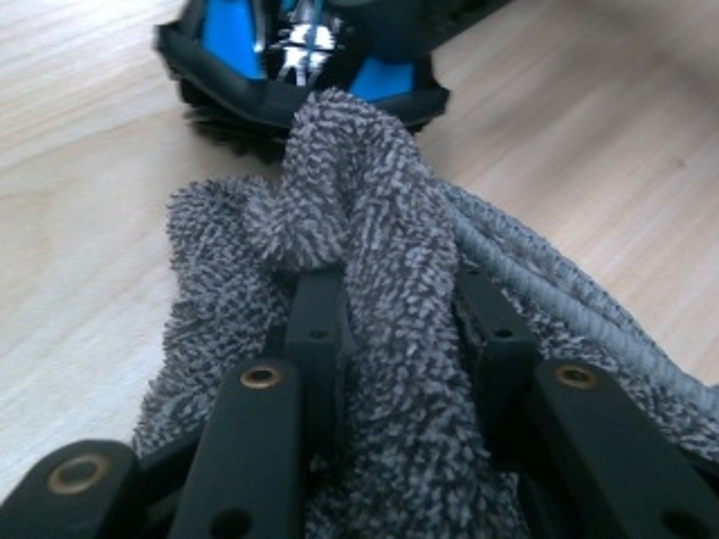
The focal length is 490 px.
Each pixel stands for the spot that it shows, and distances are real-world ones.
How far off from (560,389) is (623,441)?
1.1 cm

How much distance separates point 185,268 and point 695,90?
20.4cm

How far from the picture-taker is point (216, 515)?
0.047 metres

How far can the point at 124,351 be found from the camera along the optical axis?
0.111 metres

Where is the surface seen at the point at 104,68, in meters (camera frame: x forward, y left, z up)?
(0.138, 0.074, 0.058)

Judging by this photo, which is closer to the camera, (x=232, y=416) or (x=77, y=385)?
(x=232, y=416)

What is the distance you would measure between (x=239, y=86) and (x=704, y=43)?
205 mm

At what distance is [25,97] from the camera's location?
0.424 feet

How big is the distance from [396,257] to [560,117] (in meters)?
0.121

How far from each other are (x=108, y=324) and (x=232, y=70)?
0.214 feet

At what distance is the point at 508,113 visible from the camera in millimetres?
167

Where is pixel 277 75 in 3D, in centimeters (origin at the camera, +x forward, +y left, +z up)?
(11.6, 2.0, 4.7)

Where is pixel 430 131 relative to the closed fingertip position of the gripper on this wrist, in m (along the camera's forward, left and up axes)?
(0.042, -0.017, 0.052)

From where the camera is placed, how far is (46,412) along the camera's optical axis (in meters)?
0.102

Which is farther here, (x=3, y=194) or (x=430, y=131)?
(x=430, y=131)

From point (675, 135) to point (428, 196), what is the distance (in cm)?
14.4

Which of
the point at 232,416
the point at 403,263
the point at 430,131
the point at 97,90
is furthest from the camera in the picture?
the point at 430,131

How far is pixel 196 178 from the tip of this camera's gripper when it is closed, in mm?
62

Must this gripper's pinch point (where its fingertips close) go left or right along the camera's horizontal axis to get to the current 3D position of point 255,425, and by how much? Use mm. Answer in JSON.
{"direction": "left", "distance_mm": 18}

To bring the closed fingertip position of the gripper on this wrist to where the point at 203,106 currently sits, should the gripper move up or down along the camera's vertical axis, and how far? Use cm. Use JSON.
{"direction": "up", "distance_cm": 4.9}

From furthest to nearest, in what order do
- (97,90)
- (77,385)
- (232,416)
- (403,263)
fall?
(97,90) > (77,385) > (403,263) > (232,416)

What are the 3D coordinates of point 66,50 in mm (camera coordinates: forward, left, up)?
(138, 85, 64)

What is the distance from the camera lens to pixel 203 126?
13.8 centimetres

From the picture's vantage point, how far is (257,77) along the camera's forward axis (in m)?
0.114

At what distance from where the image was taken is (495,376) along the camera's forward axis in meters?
0.070

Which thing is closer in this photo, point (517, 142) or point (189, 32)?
point (189, 32)

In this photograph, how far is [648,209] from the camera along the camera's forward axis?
16.4 centimetres
